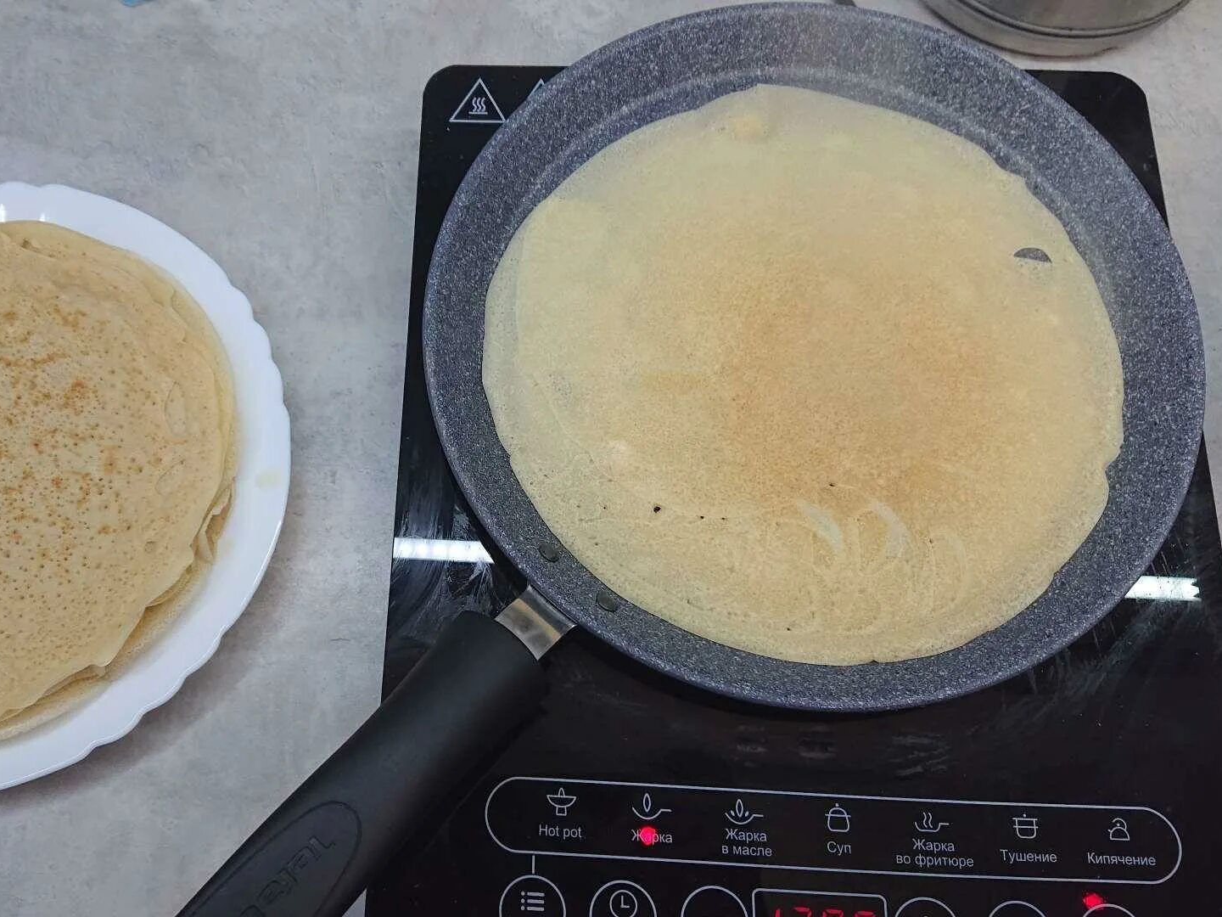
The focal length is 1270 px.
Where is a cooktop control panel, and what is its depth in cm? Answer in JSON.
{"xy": [817, 851], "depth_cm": 39.8}
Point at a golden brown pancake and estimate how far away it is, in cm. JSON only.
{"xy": [806, 375], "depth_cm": 44.1}
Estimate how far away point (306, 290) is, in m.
0.490
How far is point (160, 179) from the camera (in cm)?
51.2
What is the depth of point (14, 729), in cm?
39.5
